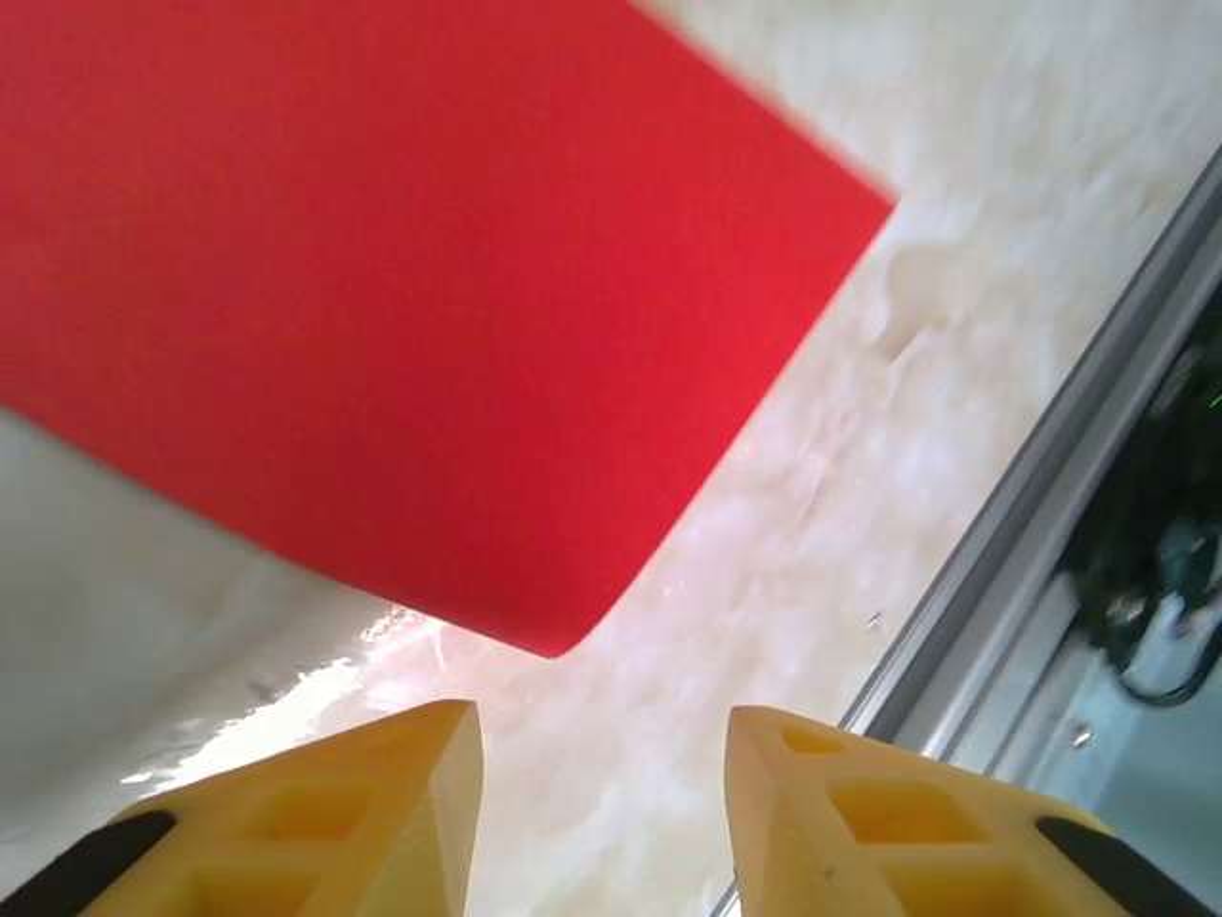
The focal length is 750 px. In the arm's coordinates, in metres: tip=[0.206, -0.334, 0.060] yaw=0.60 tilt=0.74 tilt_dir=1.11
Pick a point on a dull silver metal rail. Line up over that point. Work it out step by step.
Dull silver metal rail: pixel (1032, 516)
Spot straight below the gripper: (444, 643)
Gap right in the picture ~ 0.217 m
Gap up in the picture ~ -0.002 m
Picture right, in the arm's axes = (cos(yaw), sin(yaw)) = (cos(0.60), sin(0.60)) = (0.825, 0.565)
Picture up, in the arm's axes = (-sin(yaw), cos(yaw)) = (-0.565, 0.825)
Move = gap right * picture right + gap up * picture up = 0.217 * (0.825, 0.565) + (-0.002) * (-0.565, 0.825) = (0.180, 0.121) m
Target = tip + move = (0.206, -0.334) + (0.180, 0.121) = (0.386, -0.213) m
Length of the move = sqrt(0.180**2 + 0.121**2) = 0.217 m
Lined up before the move (within 0.02 m)? 0.217 >= 0.02, so no
